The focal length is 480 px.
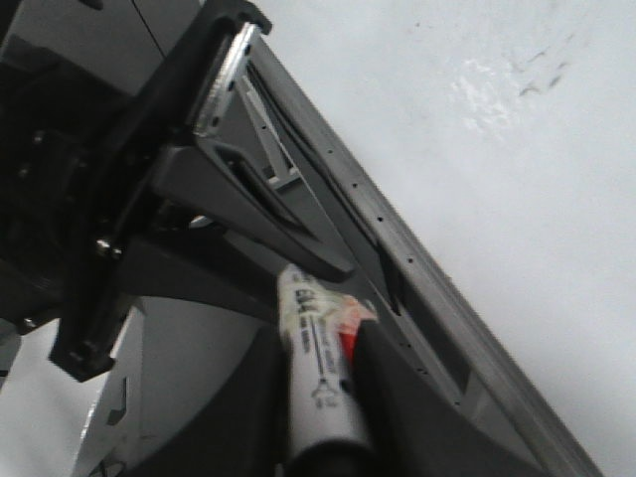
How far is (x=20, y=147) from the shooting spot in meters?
0.167

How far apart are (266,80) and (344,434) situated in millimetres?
330

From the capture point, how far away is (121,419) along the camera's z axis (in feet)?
1.452

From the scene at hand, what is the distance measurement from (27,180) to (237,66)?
0.281 feet

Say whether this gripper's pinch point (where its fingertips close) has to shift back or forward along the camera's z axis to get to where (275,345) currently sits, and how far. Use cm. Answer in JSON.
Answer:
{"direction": "back", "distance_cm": 1.8}

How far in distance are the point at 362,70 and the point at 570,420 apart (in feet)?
0.726

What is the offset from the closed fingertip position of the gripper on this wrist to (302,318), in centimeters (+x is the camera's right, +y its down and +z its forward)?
(-0.6, -0.9, 0.7)

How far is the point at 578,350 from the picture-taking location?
0.206 m

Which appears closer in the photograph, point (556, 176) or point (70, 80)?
point (70, 80)

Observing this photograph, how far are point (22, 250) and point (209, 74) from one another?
0.096 m

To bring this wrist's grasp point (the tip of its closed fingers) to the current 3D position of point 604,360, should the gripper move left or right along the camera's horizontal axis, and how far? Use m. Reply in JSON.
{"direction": "right", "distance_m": 0.114}

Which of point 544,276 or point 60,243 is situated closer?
point 60,243

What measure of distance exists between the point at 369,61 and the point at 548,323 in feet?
0.602

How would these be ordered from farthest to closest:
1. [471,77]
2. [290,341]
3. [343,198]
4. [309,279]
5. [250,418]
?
[343,198], [471,77], [309,279], [290,341], [250,418]

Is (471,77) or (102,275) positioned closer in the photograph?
(102,275)

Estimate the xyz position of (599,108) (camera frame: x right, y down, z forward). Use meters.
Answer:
(0.115, -0.049, 0.203)

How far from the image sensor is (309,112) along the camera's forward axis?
34.2 cm

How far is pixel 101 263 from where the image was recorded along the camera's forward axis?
0.582 feet

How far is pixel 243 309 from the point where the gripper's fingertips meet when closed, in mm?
59

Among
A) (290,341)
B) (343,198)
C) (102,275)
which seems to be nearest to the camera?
(290,341)

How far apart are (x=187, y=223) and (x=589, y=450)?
190mm

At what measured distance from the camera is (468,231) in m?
0.247

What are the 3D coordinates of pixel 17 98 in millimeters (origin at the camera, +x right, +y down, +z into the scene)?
(-105, -45, 170)

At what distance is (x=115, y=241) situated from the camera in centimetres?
17.4

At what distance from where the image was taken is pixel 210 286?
0.558 feet

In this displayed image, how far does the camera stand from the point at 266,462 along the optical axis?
7.2cm

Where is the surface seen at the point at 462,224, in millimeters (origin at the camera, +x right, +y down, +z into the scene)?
(72, -2, 249)
